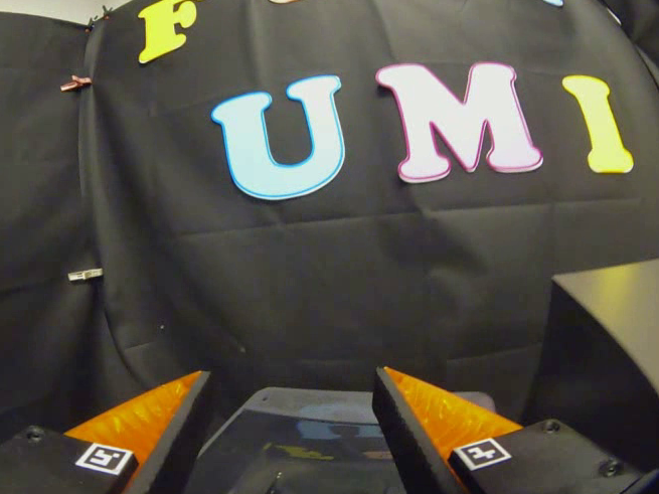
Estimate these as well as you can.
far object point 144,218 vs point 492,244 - point 144,218
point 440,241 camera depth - 688mm
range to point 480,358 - 682mm
